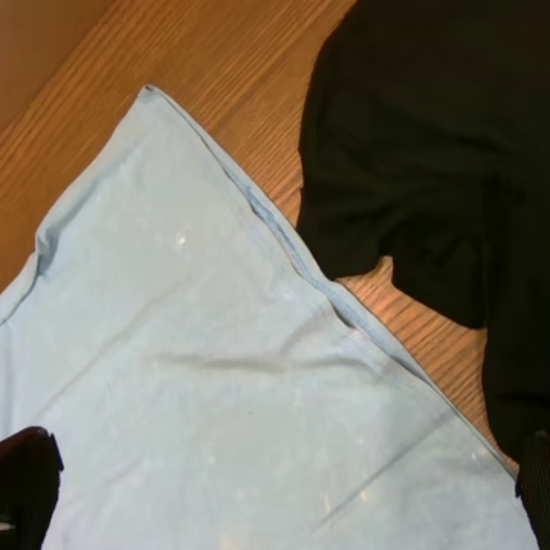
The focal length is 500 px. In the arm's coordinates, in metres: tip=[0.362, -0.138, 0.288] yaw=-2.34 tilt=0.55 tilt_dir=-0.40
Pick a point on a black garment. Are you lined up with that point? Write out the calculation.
Black garment: pixel (543, 135)
Going straight down, the gripper lands at: (374, 348)
Offset right in the picture ≈ 0.122 m
Offset up in the picture ≈ 0.154 m
Picture right, in the arm's axes = (cos(yaw), sin(yaw)) = (cos(-2.34), sin(-2.34)) = (-0.696, -0.718)
Picture up, in the arm's axes = (-sin(yaw), cos(yaw)) = (0.718, -0.696)
Move = offset right × picture right + offset up × picture up = 0.122 × (-0.696, -0.718) + 0.154 × (0.718, -0.696) = (0.026, -0.195) m
Target = tip + move = (0.362, -0.138) + (0.026, -0.195) = (0.388, -0.333) m
Distance to move = √(0.026² + (-0.195)²) = 0.197 m
Lined up (within 0.02 m)? 0.197 ≥ 0.02, so no
